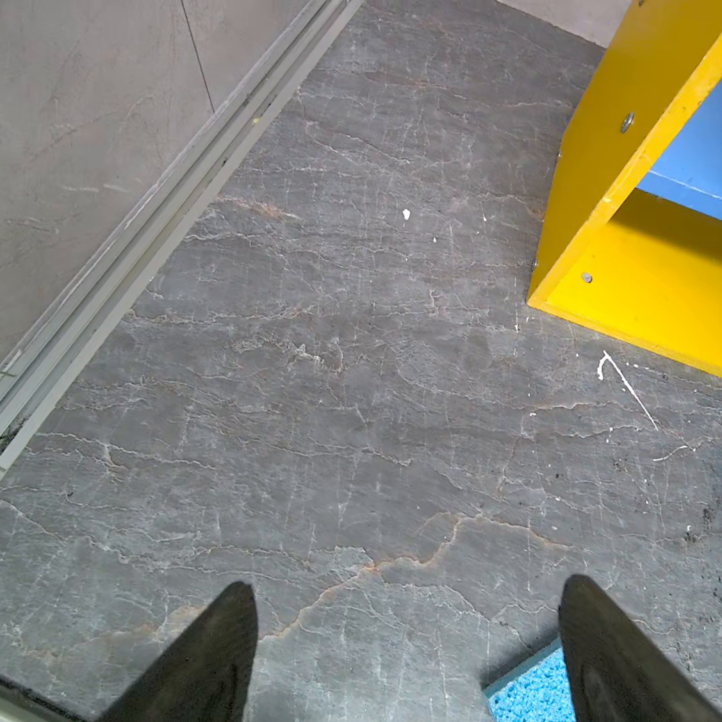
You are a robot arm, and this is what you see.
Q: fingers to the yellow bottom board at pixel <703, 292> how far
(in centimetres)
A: 39.8 cm
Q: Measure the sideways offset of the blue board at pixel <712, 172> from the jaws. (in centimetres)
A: right 16.9 cm
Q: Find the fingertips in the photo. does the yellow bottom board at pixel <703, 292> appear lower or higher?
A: higher
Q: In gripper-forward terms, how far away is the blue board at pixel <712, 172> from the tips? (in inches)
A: 7.5 in
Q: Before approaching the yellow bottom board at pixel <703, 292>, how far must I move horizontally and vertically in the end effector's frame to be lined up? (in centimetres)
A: right 26.2 cm, then down 2.8 cm
